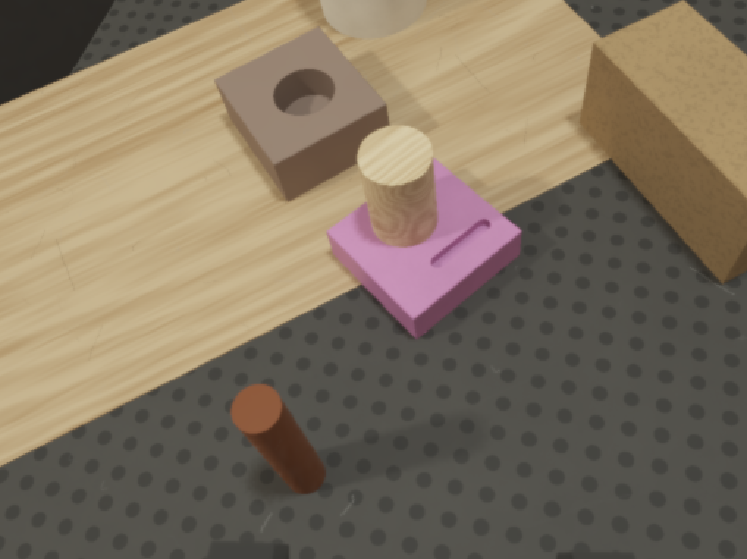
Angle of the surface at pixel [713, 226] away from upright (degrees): 0
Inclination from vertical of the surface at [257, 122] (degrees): 89
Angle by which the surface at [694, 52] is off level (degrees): 0
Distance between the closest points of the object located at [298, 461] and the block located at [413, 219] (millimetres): 72
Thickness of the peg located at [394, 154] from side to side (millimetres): 33
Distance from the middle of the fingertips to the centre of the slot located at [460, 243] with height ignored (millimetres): 177
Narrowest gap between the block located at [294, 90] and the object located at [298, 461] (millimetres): 141
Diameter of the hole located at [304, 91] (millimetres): 34
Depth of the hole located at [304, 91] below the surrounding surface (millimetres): 21
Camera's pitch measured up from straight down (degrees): 30
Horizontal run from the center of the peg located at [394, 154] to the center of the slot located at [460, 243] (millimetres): 31
